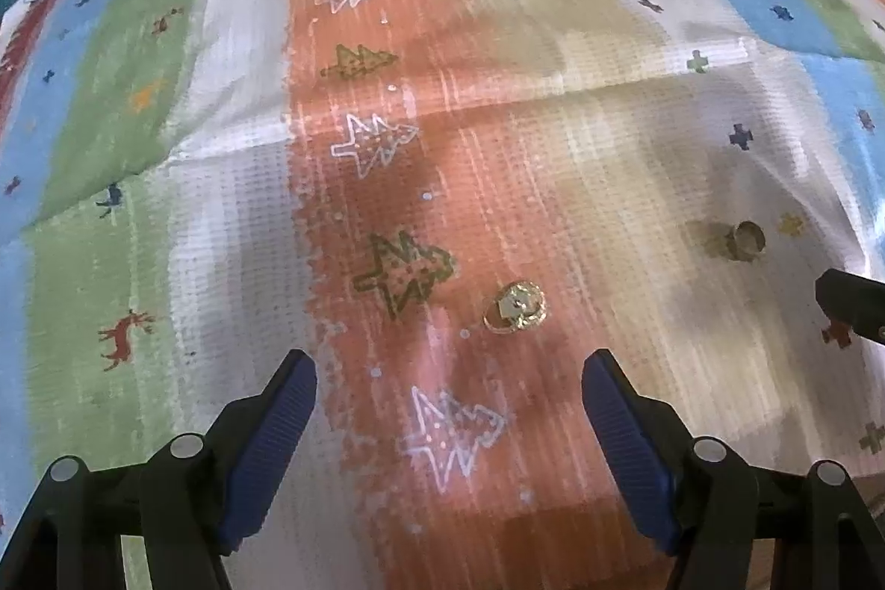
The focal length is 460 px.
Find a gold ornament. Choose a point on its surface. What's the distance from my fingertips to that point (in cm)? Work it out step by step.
Where the fingertips would meet: pixel (447, 362), depth ≈ 13.1 cm
Gold ornament: pixel (515, 308), depth ≈ 17.9 cm
Ahead = object depth - fingertip depth = 17.9 - 13.1 = 4.8 cm
Right of the fingertips ≈ 2.7 cm
Down from the fingertips ≈ -0.9 cm
Straight-line distance = sqrt(ahead^2 + right^2 + down^2) = sqrt(4.8^2 + 2.7^2 + (-0.9)^2) = 5.6 cm
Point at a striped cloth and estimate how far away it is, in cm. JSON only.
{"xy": [777, 100], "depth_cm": 21.8}
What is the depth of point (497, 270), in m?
0.186
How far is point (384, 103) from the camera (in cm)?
22.2
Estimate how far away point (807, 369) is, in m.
0.159
